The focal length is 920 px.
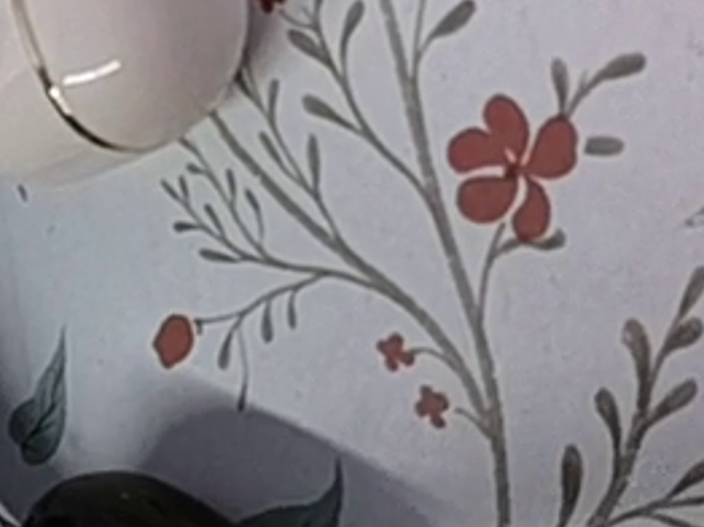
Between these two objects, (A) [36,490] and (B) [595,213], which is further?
(A) [36,490]

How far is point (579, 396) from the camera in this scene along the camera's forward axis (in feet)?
0.264

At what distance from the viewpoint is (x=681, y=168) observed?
0.236ft

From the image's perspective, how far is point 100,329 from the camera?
11.9 cm

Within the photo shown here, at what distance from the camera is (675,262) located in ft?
0.241

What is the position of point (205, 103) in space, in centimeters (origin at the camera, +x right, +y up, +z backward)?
(-1.4, 1.6, -8.9)

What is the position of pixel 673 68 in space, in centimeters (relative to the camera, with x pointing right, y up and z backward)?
(2.6, 1.6, -7.1)

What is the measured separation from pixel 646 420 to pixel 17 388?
96mm

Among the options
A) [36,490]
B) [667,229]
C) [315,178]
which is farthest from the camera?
[36,490]

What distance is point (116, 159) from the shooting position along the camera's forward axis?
9.1cm

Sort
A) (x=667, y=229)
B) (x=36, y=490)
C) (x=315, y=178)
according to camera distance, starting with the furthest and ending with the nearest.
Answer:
(x=36, y=490) → (x=315, y=178) → (x=667, y=229)

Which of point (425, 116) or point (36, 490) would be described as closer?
point (425, 116)

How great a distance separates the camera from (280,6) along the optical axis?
0.092 meters

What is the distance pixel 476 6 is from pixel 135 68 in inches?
1.24

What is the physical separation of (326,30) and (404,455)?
0.044 m

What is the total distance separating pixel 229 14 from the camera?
0.086 meters

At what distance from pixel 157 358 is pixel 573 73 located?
64 millimetres

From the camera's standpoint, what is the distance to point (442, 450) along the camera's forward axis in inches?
3.55

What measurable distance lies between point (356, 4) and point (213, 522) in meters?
0.059

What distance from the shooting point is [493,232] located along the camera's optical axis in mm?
83

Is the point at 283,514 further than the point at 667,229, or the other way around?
the point at 283,514

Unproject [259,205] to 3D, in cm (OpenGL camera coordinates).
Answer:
(-1.0, 0.6, -9.9)
